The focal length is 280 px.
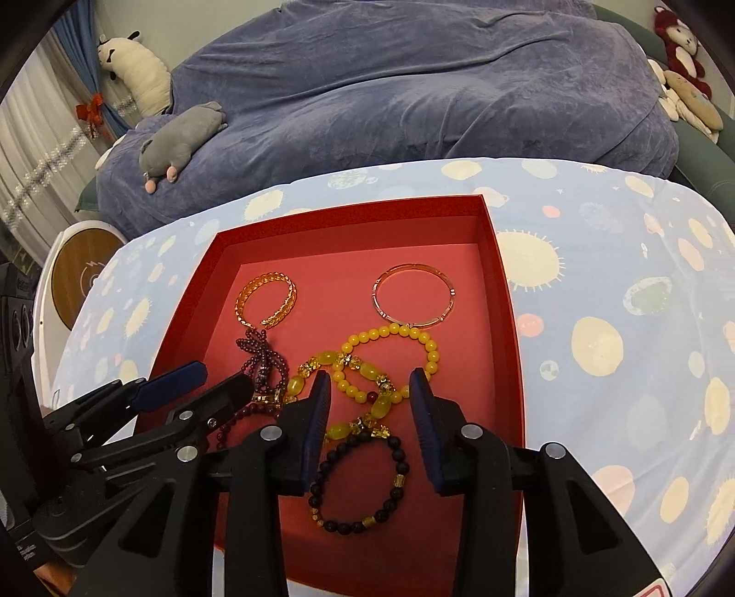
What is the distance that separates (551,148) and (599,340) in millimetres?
688

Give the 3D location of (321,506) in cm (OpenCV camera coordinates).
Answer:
(-2.8, 11.8, 13.9)

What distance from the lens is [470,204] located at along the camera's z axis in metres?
0.188

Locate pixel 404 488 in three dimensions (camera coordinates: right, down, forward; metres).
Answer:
(0.020, 0.101, 0.137)

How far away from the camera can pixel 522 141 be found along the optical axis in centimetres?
56.9

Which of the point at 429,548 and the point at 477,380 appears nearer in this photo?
the point at 429,548

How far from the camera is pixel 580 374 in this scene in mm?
144

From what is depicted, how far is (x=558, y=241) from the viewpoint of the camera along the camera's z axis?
0.203 m

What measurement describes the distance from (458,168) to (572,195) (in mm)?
135

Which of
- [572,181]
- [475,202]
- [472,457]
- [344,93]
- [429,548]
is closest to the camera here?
[472,457]

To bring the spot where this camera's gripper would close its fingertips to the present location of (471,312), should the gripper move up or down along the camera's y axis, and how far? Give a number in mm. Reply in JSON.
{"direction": "up", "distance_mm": 34}

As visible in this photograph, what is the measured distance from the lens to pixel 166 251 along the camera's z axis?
1.187 feet

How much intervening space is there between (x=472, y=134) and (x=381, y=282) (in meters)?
0.610

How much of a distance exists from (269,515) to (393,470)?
0.113 m

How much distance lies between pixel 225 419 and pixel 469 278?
18.3 centimetres

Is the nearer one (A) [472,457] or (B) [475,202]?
(A) [472,457]

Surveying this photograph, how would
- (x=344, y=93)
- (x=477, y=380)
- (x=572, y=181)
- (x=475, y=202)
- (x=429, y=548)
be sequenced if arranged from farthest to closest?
(x=344, y=93) → (x=572, y=181) → (x=475, y=202) → (x=477, y=380) → (x=429, y=548)

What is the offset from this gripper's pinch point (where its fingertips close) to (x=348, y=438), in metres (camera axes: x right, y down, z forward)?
(-0.013, 0.040, 0.027)

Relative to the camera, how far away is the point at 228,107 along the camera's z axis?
3.066 feet

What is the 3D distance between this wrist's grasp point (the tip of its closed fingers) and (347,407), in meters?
0.053

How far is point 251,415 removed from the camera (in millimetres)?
183

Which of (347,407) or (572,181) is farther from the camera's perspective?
(572,181)

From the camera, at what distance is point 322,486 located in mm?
146

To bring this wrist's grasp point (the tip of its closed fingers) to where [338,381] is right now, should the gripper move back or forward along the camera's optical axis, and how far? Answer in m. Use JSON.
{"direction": "forward", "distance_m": 0.051}

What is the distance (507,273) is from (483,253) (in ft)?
0.086

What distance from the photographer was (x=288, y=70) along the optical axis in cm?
78.8

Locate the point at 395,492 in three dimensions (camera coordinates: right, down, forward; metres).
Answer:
(0.015, 0.101, 0.133)
